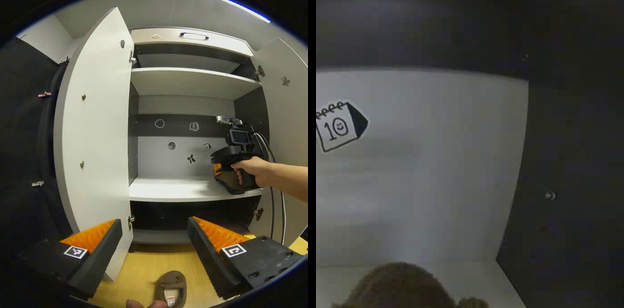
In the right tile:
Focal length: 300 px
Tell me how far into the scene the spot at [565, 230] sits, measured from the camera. 21.3 cm
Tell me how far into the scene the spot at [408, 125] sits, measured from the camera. 23.9 cm
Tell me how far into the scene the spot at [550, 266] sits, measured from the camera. 22.1 cm
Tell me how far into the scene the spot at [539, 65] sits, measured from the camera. 24.4 cm
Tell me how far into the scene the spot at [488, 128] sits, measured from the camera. 26.7 cm
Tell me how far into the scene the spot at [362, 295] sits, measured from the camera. 12.9 cm
